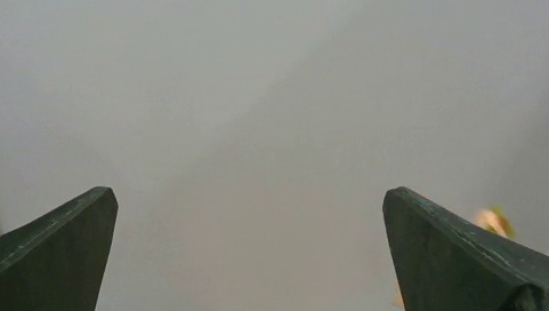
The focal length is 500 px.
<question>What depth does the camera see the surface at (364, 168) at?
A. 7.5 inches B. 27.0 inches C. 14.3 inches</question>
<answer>B</answer>
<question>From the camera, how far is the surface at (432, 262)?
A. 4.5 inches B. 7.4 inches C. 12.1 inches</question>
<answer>A</answer>
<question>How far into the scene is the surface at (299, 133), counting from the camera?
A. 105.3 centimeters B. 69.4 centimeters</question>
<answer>B</answer>
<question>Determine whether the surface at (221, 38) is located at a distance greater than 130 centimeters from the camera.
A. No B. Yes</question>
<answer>A</answer>
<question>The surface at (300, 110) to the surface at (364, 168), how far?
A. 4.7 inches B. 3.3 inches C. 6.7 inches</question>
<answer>A</answer>
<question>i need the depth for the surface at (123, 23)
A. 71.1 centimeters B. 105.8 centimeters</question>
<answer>A</answer>
